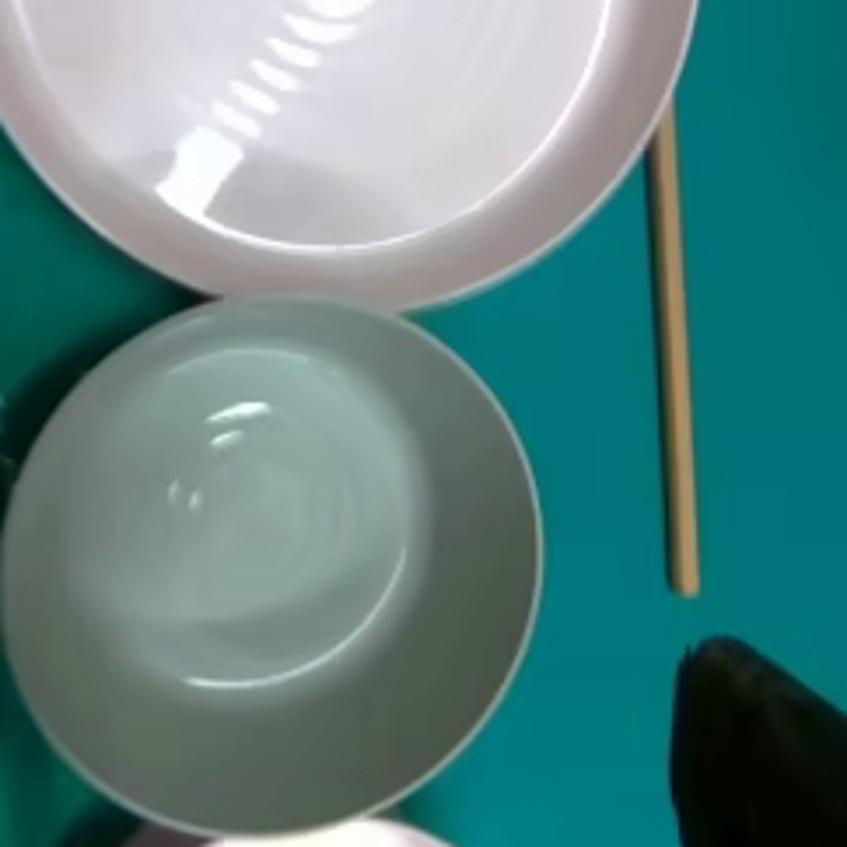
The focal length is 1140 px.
If the gripper fingers can only open to 28 cm, is the bowl at (271, 526) narrow enough to fit between them?
A) Yes
B) No
Answer: A)
Down or up in the picture: which way must the bowl at (271, 526) go to end up at the teal tray at (22, 295)?
A) up
B) down
Answer: A)
Toward which side of the frame must the teal tray at (22, 295) be moved to get to the bowl at (271, 526)? Select left or right.
A) left
B) right
Answer: B)
